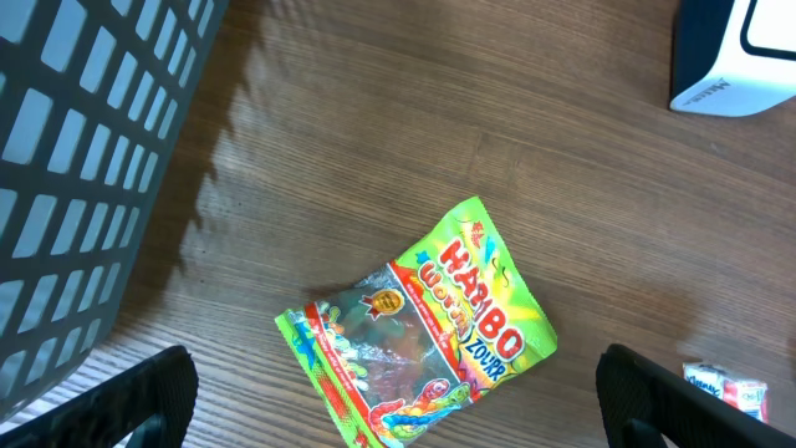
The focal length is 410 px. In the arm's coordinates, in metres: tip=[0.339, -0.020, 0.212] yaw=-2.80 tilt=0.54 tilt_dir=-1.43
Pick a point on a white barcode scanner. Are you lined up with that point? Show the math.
White barcode scanner: pixel (734, 55)
Going straight down, the gripper lands at: (364, 291)
Error right in the picture ≈ 0.270 m
Error up in the picture ≈ 0.179 m
Picture right, in the arm's axes = (cos(yaw), sin(yaw)) = (cos(-2.80), sin(-2.80)) = (-0.942, -0.335)
Picture up, in the arm's axes = (-sin(yaw), cos(yaw)) = (0.335, -0.942)
Move = error right × picture right + error up × picture up = 0.270 × (-0.942, -0.335) + 0.179 × (0.335, -0.942) = (-0.194, -0.259) m
Target = tip + move = (0.339, -0.020) + (-0.194, -0.259) = (0.145, -0.279) m
Distance to move = √((-0.194)² + (-0.259)²) = 0.324 m
Lined up (within 0.02 m)? 0.324 ≥ 0.02, so no
